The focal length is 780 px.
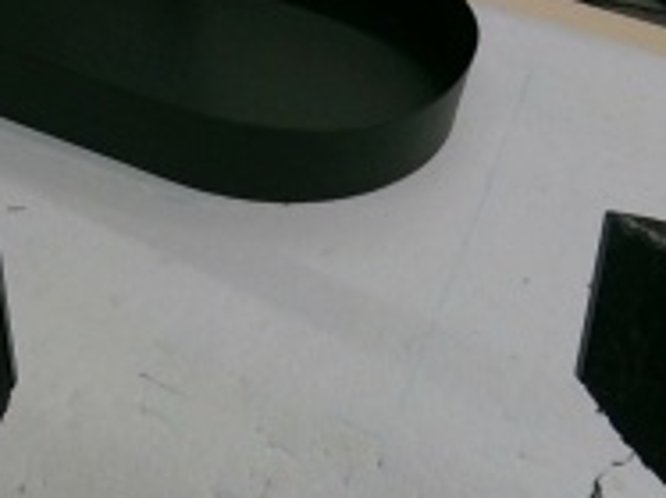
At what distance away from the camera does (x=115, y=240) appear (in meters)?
0.234

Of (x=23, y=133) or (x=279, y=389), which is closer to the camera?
(x=279, y=389)

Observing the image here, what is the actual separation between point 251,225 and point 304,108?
0.071 meters

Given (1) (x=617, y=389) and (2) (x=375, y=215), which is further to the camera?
(2) (x=375, y=215)

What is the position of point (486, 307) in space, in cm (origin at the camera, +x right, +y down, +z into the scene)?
(4.5, 1.8, 24.0)

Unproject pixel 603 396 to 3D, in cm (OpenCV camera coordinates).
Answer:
(3.7, 2.0, 11.0)

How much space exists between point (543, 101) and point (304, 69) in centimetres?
9.8

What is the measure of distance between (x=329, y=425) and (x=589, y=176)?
0.154 m

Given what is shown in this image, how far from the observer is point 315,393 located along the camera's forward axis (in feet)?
0.676

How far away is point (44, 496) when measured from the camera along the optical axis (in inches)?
6.70

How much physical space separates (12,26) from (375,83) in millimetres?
150

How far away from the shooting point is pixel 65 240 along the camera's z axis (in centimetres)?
23.0

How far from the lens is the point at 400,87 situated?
32.1cm

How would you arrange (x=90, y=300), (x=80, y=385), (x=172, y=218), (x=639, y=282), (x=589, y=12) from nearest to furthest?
(x=639, y=282)
(x=80, y=385)
(x=90, y=300)
(x=172, y=218)
(x=589, y=12)

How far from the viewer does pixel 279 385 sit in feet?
0.673

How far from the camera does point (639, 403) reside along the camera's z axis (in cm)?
10.2

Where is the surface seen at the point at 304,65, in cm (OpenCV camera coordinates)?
(-1.3, -7.4, 32.2)

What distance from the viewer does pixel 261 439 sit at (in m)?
0.193

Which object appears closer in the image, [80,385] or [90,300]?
[80,385]

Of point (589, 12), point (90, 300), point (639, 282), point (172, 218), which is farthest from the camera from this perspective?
point (589, 12)

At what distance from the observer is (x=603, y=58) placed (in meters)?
0.366

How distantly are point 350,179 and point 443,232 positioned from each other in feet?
0.115

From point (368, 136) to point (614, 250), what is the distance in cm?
14.8
